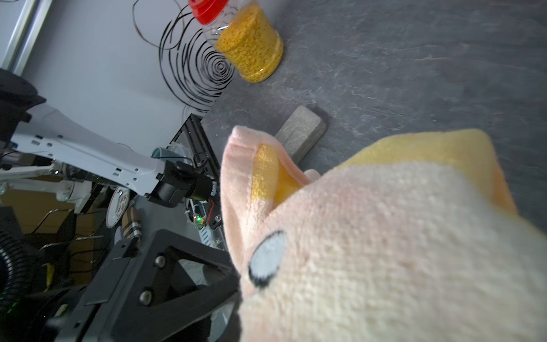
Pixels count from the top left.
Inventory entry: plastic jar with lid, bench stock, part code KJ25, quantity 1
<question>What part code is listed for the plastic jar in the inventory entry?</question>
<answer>The part code listed for the plastic jar is KJ25.</answer>
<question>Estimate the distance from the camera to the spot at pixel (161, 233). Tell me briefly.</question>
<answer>14.0 cm or so.</answer>
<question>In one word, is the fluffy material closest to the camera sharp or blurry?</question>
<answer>Blurry</answer>
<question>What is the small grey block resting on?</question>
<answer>The dark grey tabletop</answer>
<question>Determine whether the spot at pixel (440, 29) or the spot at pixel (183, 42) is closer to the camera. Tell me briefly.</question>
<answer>The spot at pixel (440, 29) is the nearer one.</answer>
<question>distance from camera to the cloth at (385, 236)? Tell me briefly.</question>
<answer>Roughly 4.9 cm from the viewpoint.</answer>
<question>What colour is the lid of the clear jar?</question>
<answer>The jar's lid is red.</answer>
